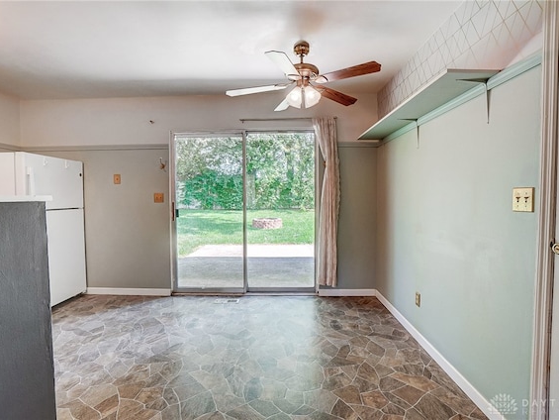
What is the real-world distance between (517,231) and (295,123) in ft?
8.45

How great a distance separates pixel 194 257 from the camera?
367 centimetres

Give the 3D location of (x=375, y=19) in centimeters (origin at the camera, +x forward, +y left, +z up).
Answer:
(190, -70, 138)

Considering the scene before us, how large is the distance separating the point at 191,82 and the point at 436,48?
2.45 metres

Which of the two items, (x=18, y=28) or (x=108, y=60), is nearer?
(x=18, y=28)

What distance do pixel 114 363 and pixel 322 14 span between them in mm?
3059

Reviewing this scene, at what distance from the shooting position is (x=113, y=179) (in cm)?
351

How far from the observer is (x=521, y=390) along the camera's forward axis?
53.3 inches

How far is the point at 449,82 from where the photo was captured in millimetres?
1551

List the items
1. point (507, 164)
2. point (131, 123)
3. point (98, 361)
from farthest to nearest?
point (131, 123) > point (98, 361) > point (507, 164)

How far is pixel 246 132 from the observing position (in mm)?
3441

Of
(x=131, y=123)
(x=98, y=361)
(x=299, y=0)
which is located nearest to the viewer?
(x=299, y=0)

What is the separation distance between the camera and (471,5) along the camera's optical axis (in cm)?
171

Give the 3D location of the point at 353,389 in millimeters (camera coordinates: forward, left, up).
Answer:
(1779, -505, -1222)

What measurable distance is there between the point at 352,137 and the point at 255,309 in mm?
2435

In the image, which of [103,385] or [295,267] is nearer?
[103,385]

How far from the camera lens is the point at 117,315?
9.64 feet

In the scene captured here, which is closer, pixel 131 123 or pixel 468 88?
pixel 468 88

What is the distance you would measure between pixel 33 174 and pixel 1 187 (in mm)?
301

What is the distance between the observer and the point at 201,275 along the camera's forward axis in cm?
367

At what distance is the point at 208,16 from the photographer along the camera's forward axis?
187cm

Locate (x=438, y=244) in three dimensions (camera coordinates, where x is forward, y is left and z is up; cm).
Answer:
(207, -126, -27)

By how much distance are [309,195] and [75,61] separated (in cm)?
281
